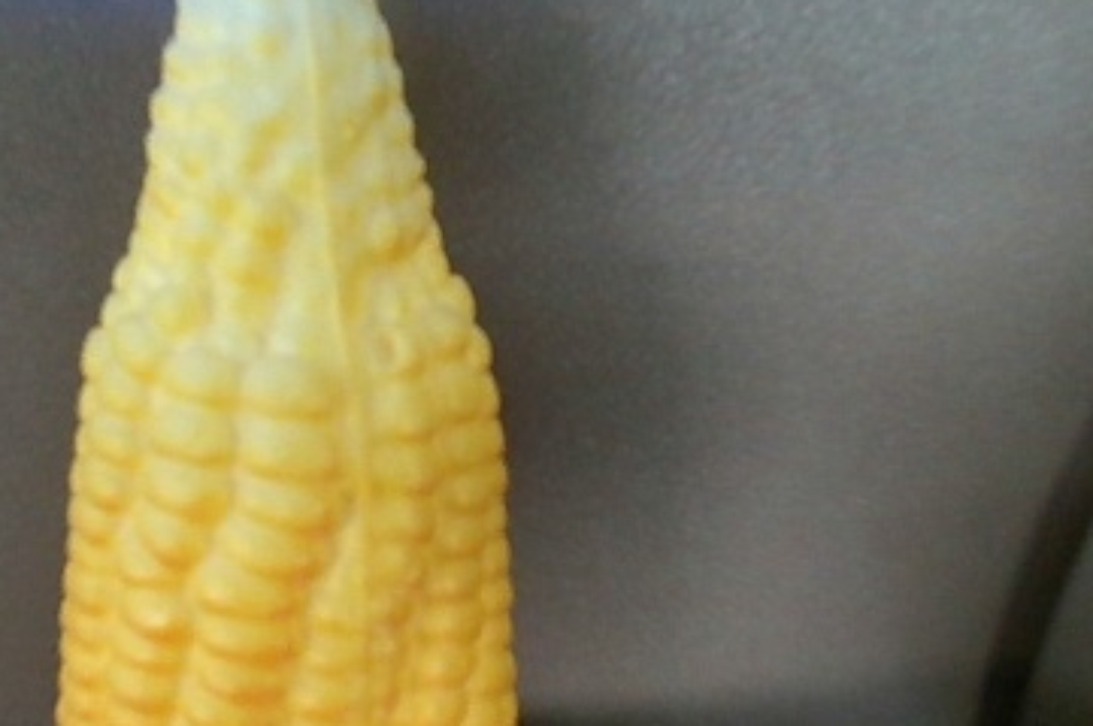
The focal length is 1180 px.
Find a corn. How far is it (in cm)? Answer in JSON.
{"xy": [283, 591], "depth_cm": 9.6}
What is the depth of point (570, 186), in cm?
11.8
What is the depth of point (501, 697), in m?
0.111
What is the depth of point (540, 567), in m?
0.134
